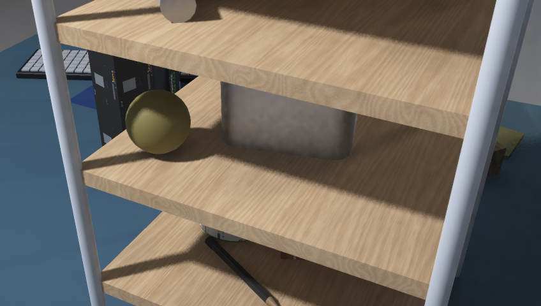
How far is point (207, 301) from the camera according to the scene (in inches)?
22.06

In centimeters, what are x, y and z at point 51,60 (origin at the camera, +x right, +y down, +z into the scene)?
(-16.5, -7.0, 44.9)

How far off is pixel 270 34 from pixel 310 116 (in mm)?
105

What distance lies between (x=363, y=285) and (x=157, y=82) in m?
0.658

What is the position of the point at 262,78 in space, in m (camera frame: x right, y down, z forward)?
(-0.005, -0.048, 0.381)

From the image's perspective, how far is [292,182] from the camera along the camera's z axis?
0.501m

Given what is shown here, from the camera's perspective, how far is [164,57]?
408mm

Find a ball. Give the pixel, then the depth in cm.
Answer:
(157,121), 49.6 cm

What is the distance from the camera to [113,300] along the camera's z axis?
0.752 metres

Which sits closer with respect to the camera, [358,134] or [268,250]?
[358,134]

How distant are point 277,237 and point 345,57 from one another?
0.470 ft

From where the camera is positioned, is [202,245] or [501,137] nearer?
[202,245]

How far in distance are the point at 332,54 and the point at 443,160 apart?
190 mm

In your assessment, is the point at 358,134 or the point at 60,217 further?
the point at 60,217

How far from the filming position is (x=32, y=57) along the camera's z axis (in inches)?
52.23

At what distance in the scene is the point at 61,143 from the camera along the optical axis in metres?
0.490

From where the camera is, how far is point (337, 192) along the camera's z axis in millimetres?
491

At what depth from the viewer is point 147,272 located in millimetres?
591
